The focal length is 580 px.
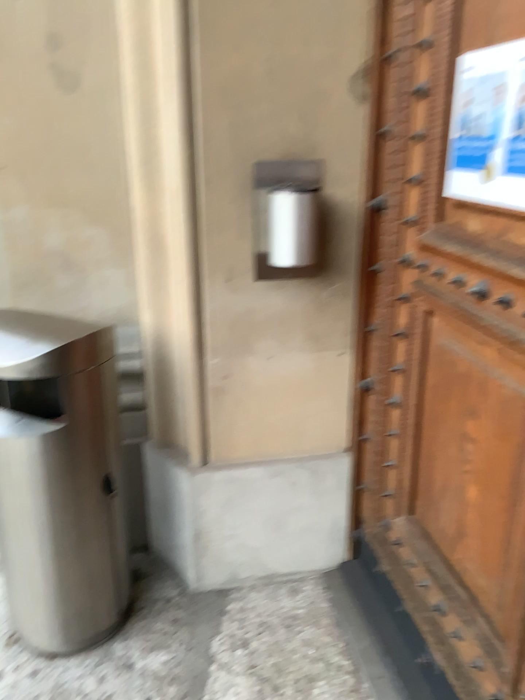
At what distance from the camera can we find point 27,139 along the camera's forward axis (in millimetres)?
1882

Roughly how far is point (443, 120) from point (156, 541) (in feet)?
5.74

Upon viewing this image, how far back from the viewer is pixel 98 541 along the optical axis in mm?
1764

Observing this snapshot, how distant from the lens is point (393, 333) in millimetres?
1632

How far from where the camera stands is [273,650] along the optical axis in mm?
1836

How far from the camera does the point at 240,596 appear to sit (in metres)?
2.06

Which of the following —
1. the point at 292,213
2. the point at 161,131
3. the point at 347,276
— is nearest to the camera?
the point at 292,213

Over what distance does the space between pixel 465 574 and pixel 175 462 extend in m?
1.03

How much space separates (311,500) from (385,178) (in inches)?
44.4

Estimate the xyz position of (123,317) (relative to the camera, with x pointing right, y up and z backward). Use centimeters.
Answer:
(-51, 9, -212)

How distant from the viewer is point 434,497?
4.98ft

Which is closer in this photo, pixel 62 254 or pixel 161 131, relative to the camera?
pixel 161 131

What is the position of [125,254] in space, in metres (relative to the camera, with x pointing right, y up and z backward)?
(-0.48, 0.31, -2.06)

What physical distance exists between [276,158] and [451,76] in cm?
55

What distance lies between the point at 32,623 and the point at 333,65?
75.6 inches

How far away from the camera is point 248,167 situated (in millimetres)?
1687

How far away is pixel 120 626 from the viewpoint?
6.29 feet

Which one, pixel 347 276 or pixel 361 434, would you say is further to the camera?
pixel 361 434

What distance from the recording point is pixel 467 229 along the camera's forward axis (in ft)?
4.13

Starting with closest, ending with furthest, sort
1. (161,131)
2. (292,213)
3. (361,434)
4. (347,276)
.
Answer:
(292,213) → (161,131) → (347,276) → (361,434)

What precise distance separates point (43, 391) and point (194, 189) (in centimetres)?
83

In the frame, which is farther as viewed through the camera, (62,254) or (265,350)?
(62,254)

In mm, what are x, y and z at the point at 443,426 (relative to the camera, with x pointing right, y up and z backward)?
(453, -210, -1447)
